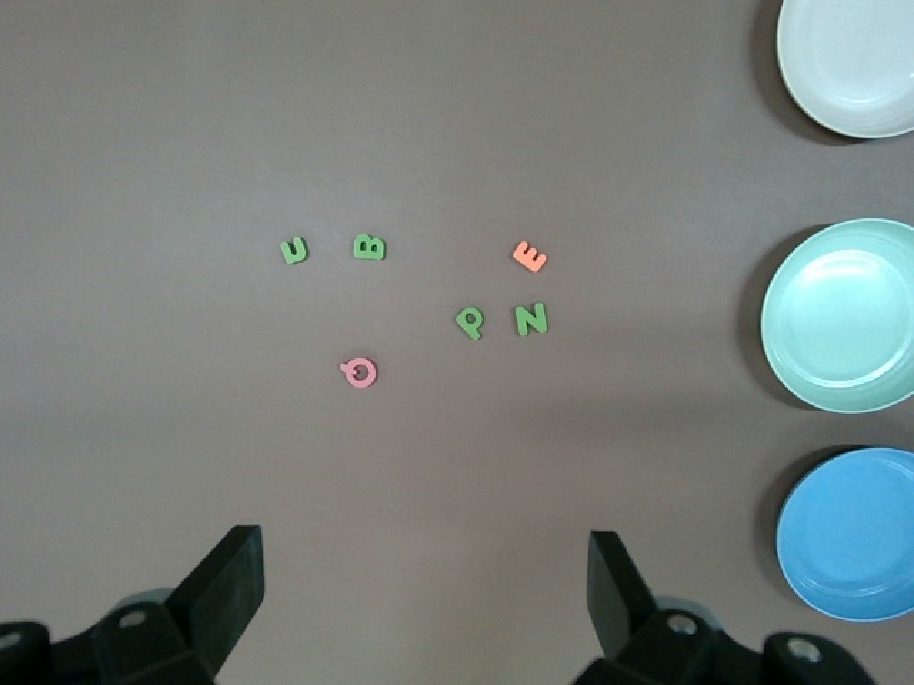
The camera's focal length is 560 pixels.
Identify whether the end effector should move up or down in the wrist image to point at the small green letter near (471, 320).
Up
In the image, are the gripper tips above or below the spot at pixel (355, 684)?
Above
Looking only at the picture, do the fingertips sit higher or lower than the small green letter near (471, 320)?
Lower
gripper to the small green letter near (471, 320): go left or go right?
Right
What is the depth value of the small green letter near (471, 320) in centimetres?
59.1 cm
